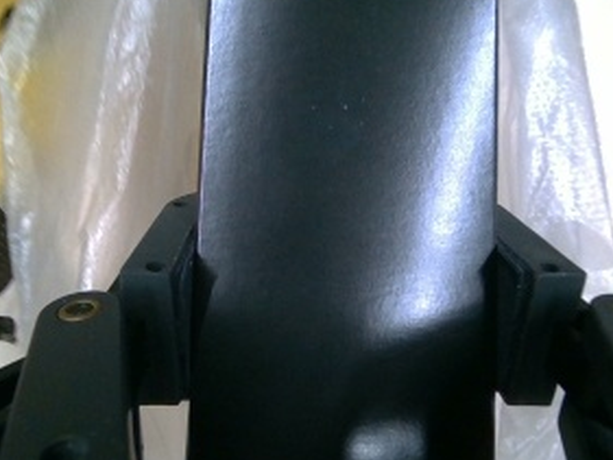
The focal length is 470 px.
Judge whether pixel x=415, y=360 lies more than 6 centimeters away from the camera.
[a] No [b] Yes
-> [b]
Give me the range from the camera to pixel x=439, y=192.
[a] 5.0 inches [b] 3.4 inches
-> [b]
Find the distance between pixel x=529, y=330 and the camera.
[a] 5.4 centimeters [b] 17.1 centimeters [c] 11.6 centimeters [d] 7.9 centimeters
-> [d]
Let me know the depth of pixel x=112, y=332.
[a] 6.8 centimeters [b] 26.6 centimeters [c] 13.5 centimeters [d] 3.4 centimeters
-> [a]
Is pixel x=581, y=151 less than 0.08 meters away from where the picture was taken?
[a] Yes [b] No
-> [b]
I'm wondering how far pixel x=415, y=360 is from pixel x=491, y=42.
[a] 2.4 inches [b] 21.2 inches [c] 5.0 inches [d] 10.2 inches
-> [a]
